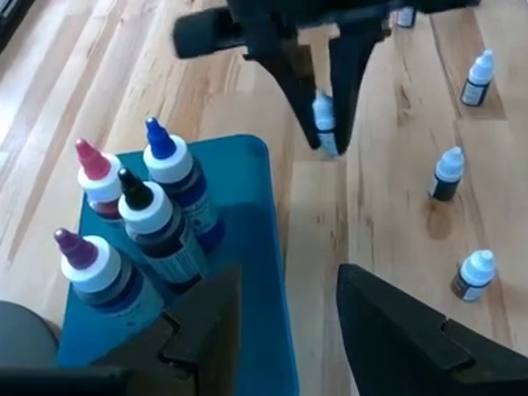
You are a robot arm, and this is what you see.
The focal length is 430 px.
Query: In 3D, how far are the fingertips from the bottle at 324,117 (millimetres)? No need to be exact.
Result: 195
